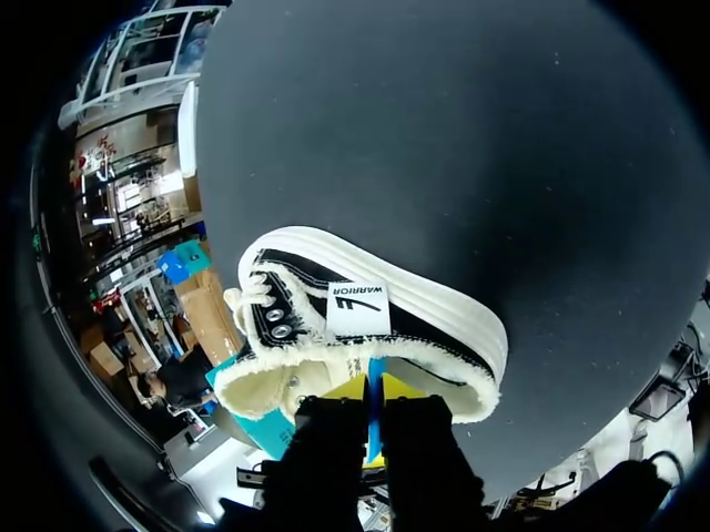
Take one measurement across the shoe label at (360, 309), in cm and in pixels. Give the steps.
Physical size ≈ 3.4 cm
Endpoints: (327, 309), (388, 309)
Size in the image = 388 - 327 = 61 px
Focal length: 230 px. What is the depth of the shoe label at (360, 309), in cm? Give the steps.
Distance from the camera = focal length × physical size / size in the image = 230 × 3.4 / 61 = 12.8 cm
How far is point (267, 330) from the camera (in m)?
0.118
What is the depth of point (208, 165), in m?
0.298
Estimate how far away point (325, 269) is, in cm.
15.7
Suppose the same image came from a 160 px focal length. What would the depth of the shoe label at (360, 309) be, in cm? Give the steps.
Distance from the camera = focal length × physical size / size in the image = 160 × 3.4 / 61 = 8.9 cm
